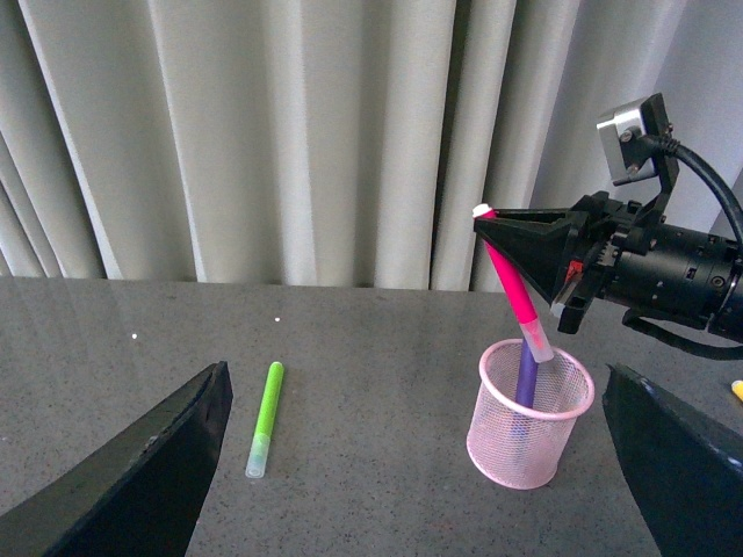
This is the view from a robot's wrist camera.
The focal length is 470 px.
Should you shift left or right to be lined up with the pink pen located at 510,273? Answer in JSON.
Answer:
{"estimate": "right"}
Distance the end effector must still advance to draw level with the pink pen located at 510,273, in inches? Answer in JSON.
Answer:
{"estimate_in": 7.8}
